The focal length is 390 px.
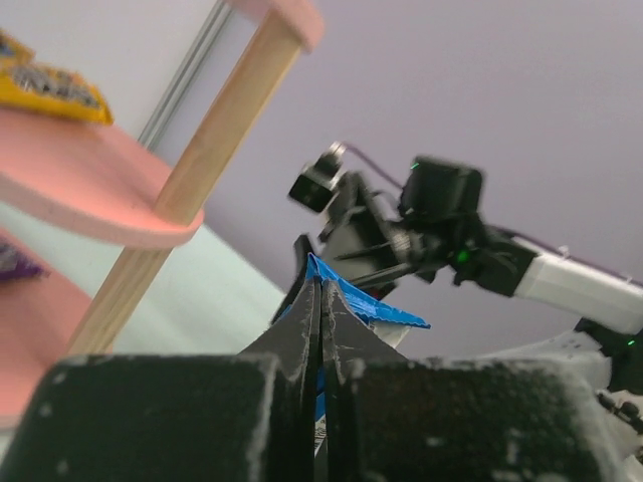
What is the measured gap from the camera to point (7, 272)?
34.6 cm

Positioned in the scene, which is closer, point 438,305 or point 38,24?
point 38,24

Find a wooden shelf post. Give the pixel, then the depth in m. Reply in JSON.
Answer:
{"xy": [182, 185], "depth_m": 0.265}

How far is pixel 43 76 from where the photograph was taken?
0.291 meters

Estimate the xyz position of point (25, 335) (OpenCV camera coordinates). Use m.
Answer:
(-0.247, 0.076, 0.321)

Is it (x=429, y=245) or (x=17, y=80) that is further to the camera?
(x=429, y=245)

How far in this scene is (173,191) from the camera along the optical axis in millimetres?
267

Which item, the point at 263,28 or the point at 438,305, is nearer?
the point at 263,28

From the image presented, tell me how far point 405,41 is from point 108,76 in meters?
0.576

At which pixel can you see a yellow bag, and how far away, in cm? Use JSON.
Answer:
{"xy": [49, 84], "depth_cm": 29.1}

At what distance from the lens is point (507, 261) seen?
15.74 inches

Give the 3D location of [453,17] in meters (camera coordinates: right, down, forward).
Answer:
(0.246, -0.433, 0.744)

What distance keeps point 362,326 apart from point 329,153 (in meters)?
0.320

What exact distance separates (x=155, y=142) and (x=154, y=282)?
0.498 m

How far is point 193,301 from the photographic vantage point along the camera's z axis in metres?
0.575

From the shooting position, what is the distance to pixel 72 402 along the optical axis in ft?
0.106

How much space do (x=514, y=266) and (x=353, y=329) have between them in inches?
14.20

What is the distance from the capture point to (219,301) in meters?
0.621

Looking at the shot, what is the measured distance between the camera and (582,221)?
2.367ft
